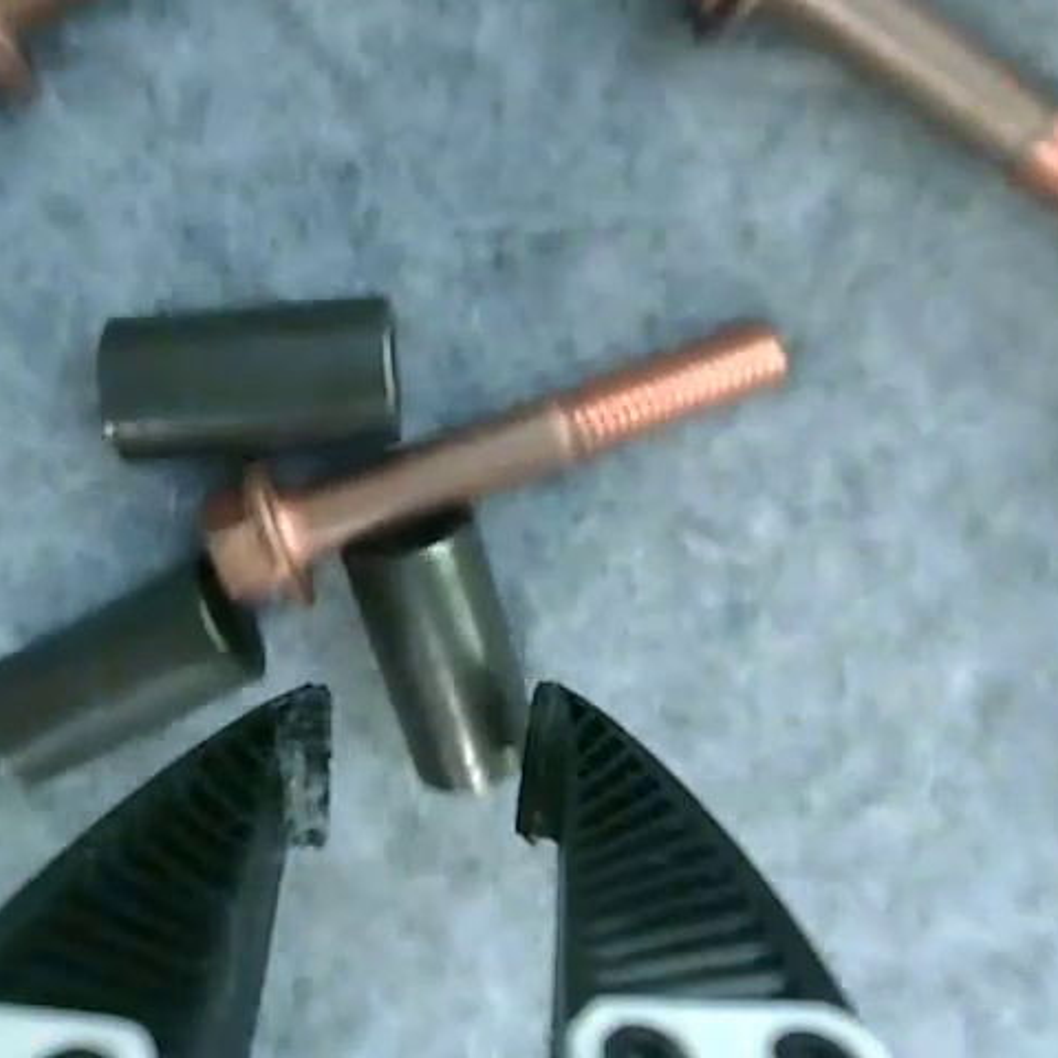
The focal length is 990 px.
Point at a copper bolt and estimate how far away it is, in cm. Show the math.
Pixel: (267, 534)
Edge pixels: (211, 554), (729, 402)
Span in pixels = sqrt((729 - 211)^2 + (554 - 402)^2) = 540 px
Actual span: about 6.7 cm
Depth = focal length * actual span / span in pixels = 990 * 6.7 / 540 = 12.3 cm
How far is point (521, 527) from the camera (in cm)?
13.4
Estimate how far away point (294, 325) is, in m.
0.116
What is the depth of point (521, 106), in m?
0.119
